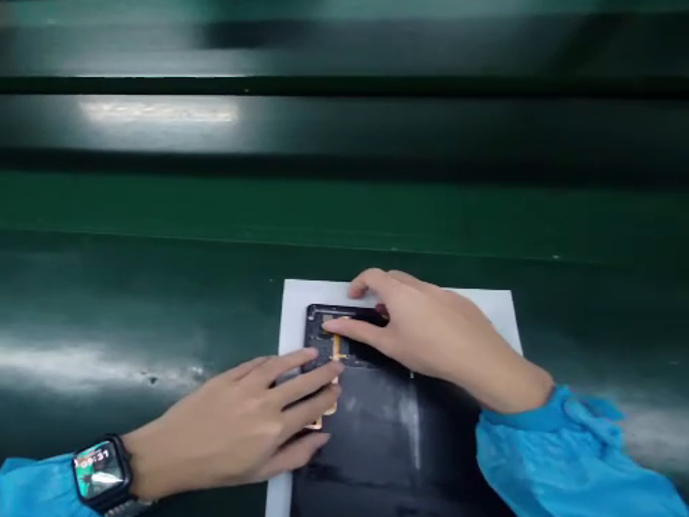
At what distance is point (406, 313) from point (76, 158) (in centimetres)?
44.3

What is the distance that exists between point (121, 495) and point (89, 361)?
15.4 centimetres

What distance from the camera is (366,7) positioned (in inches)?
27.05

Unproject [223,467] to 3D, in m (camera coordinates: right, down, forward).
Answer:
(-0.078, 0.181, 0.271)

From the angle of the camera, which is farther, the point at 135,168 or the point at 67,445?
the point at 135,168

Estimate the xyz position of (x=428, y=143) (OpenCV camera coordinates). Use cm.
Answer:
(10.0, -19.7, 60.1)

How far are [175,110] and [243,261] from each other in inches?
12.05

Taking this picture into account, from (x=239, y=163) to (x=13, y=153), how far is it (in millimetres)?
291

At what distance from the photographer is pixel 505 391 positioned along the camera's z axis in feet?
0.999

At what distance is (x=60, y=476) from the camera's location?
0.245m

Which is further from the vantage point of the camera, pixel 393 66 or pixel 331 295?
pixel 393 66

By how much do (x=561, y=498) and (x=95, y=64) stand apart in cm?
90.0

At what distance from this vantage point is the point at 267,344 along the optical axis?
14.86 inches

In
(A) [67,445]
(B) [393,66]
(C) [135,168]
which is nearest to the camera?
(A) [67,445]

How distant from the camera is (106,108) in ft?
1.639

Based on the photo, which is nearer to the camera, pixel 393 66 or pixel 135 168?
pixel 135 168

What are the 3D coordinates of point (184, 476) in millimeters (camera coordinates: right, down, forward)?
(-103, 189, 263)

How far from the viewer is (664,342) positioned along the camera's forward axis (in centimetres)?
44.5

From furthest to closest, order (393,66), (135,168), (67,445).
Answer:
(393,66), (135,168), (67,445)

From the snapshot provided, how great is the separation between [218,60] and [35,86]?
35.2cm

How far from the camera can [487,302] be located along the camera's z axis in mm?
431

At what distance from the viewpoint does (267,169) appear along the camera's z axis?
20.01 inches

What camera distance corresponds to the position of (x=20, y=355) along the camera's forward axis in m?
0.330
